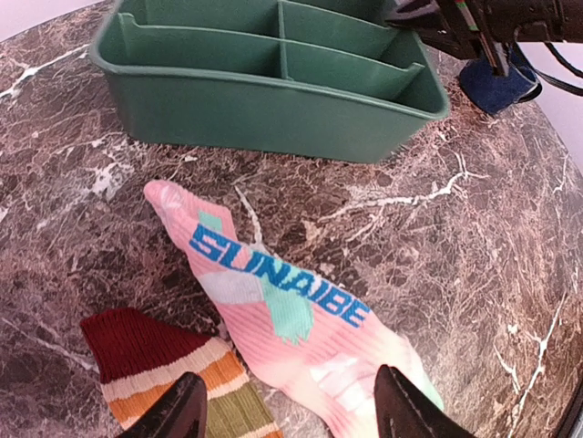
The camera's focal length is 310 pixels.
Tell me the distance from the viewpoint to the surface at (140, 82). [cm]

14.7 centimetres.

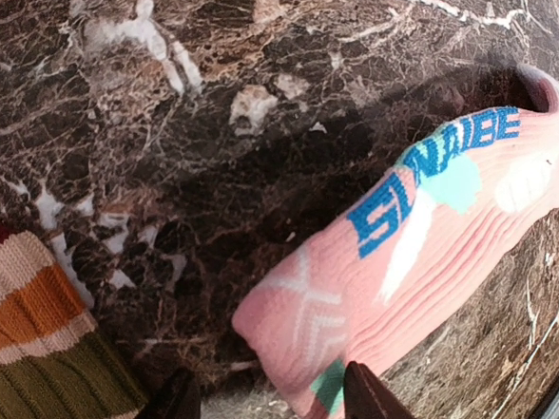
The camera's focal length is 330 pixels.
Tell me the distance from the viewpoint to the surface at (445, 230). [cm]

11.3 centimetres.

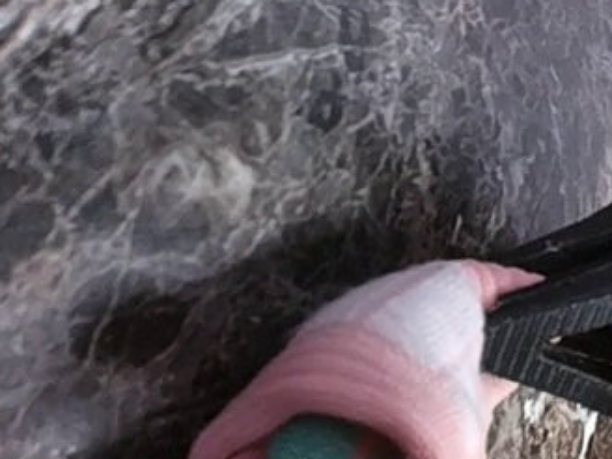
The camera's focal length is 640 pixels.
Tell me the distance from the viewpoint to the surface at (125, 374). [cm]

9.0 centimetres.

